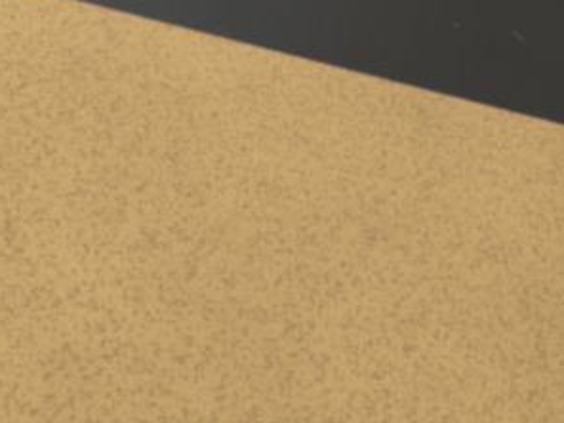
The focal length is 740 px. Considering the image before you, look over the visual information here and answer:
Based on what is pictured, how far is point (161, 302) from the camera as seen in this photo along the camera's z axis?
17.1 cm

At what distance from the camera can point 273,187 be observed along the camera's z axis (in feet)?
0.66

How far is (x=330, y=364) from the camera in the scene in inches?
6.88

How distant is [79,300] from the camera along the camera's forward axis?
0.543 feet

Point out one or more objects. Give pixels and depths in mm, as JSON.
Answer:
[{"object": "box", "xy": [132, 362], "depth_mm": 160}]

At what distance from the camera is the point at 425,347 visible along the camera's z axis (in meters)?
0.18

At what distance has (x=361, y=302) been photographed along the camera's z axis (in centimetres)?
18.8

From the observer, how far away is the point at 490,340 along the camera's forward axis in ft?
0.63

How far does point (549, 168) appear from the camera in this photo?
23.7 cm
